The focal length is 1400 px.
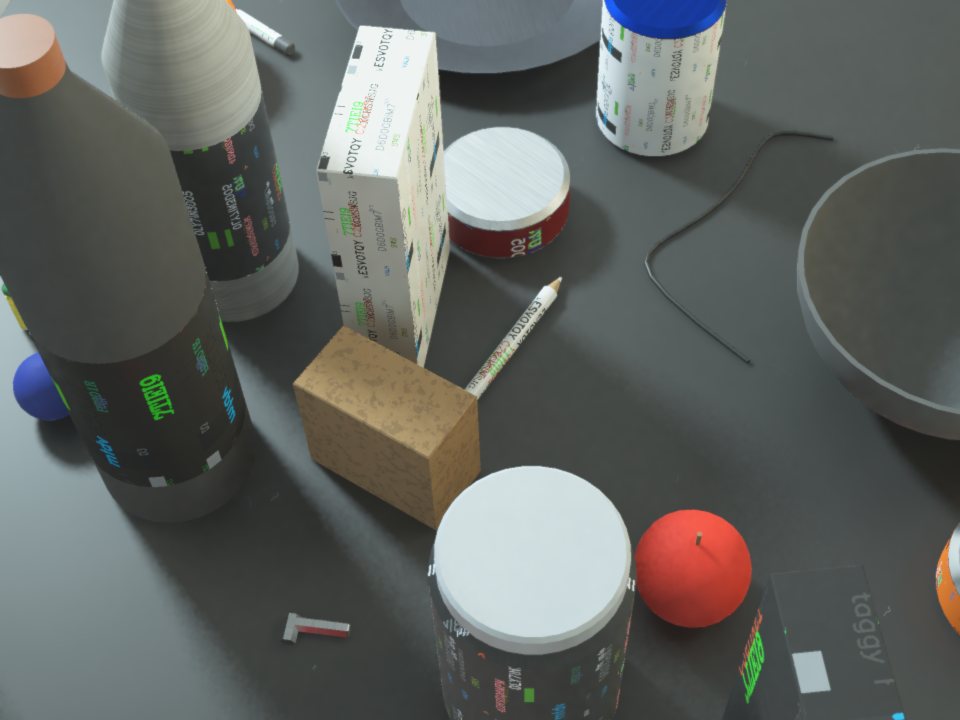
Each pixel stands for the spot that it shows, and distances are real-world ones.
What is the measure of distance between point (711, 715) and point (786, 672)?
17.5 centimetres

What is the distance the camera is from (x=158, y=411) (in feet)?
2.23

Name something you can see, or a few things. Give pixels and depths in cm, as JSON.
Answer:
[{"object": "box", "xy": [389, 425], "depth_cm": 70.9}, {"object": "can", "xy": [657, 73], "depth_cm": 84.7}]

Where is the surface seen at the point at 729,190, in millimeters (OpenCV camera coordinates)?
(159, -108, 891)

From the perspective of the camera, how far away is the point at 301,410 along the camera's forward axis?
745 millimetres

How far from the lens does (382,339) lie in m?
0.78

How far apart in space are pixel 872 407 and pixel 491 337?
8.82 inches

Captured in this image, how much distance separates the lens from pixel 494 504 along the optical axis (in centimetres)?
59.6

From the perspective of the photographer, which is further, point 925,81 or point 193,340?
point 925,81

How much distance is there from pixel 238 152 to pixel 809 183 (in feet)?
1.23

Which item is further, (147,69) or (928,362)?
(928,362)

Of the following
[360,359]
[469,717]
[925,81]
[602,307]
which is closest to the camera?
[469,717]

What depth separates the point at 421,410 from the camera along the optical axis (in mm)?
714

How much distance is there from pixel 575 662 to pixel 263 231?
337 millimetres

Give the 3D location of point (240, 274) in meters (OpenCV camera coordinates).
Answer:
(-0.139, -0.050, 0.811)

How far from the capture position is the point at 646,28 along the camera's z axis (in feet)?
2.70

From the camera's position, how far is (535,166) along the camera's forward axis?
0.86 meters

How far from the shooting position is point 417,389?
72.1 cm
